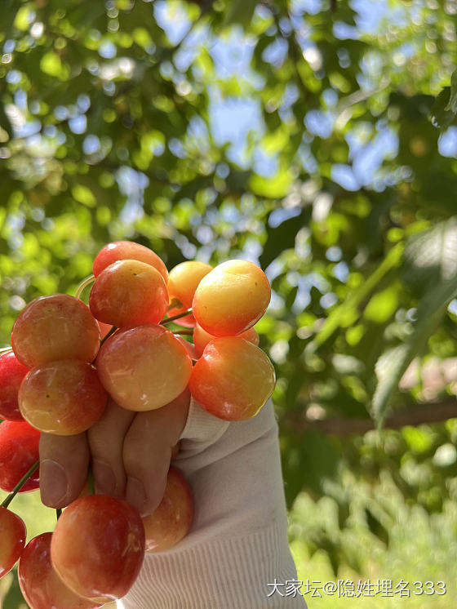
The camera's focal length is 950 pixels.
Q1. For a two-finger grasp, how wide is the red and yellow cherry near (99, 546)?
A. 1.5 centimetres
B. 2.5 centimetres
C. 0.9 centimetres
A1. B

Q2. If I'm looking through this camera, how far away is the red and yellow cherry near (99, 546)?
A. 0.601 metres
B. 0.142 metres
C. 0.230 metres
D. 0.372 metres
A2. C

